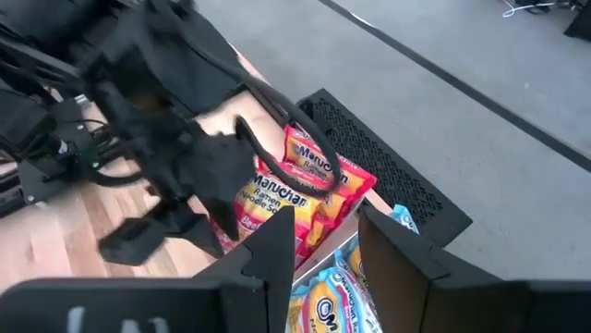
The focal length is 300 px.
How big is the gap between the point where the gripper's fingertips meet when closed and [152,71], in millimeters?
151

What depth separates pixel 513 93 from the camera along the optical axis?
1.616 metres

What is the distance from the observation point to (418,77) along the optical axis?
1.736m

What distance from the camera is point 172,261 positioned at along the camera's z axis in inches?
17.53

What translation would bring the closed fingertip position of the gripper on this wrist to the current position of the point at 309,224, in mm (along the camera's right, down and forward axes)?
(1, 48, 246)

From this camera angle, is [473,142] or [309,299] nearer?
[309,299]

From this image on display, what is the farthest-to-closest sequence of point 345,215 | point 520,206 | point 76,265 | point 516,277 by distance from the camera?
point 520,206 > point 516,277 > point 76,265 > point 345,215

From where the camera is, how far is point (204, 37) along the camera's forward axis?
20.6 centimetres

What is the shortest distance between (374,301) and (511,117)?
1.824 meters

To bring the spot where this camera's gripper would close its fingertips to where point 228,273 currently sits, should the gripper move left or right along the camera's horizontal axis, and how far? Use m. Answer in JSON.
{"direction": "left", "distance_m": 0.025}

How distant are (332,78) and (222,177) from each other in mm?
1635

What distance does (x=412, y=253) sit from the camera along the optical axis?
0.225 ft

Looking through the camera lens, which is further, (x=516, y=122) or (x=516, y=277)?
(x=516, y=122)

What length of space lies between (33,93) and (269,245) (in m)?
0.549

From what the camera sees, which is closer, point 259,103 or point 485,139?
point 259,103

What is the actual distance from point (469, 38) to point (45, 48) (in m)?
2.237

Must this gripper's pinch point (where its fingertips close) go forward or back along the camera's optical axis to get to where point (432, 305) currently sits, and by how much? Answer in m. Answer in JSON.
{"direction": "back", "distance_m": 0.051}

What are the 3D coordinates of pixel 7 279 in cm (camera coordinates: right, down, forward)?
(-44.1, 16.8, 44.5)

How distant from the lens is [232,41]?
2.046 m

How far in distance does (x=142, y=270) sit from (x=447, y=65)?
1904 mm

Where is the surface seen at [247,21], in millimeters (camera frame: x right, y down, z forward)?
(-386, -1063, 2158)

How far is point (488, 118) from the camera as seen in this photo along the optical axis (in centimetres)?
154.1

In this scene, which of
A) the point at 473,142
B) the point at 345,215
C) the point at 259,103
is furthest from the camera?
the point at 473,142

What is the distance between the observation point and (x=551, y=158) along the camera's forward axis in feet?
4.556

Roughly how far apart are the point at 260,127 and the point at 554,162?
1504mm

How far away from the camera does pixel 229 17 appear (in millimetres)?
2204

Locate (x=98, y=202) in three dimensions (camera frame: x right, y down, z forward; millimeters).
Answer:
(-347, 59, 507)
